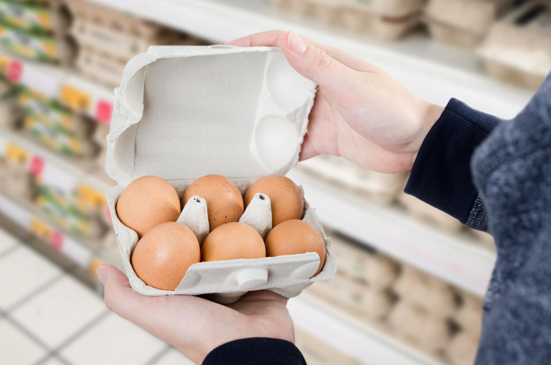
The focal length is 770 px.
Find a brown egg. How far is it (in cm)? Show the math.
Pixel: (166, 255)
Opposite edges: (142, 279), (190, 229)
Apparent size = sqrt((190 - 142)^2 + (279 - 229)^2) = 69 px
Physical size ≈ 4.6 cm
Distance from the camera = focal length * physical size / apparent size = 770 * 4.6 / 69 = 51.3 cm
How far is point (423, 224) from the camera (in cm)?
70.3
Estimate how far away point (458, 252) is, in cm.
66.8
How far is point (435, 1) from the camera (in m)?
0.659
